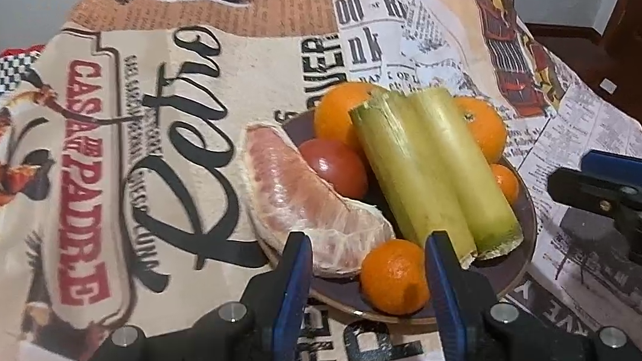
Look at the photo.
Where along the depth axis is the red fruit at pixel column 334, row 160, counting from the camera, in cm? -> 20.9
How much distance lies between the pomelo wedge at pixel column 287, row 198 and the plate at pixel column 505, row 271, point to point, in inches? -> 5.2
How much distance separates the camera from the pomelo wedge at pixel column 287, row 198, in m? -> 0.186
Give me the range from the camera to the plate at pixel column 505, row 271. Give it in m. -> 0.201
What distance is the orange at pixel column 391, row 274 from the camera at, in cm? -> 16.3
